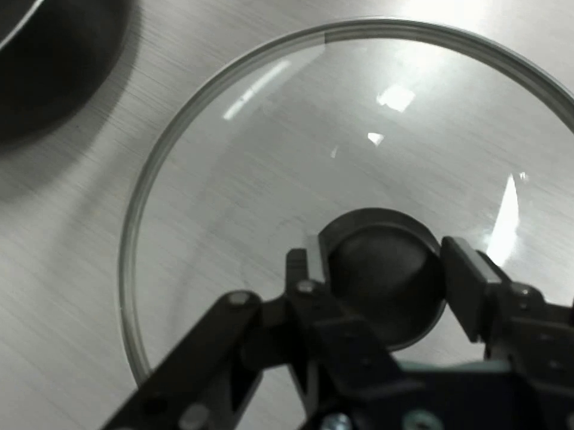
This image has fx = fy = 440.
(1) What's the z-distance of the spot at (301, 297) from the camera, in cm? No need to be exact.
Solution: 12 cm
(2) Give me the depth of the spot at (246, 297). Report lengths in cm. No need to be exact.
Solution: 12 cm
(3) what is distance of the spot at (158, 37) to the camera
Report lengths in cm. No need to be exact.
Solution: 36 cm
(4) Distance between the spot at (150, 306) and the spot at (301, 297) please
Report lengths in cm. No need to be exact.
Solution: 23 cm
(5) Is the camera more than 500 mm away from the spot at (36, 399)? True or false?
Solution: False
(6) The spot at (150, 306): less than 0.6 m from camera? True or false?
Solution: True
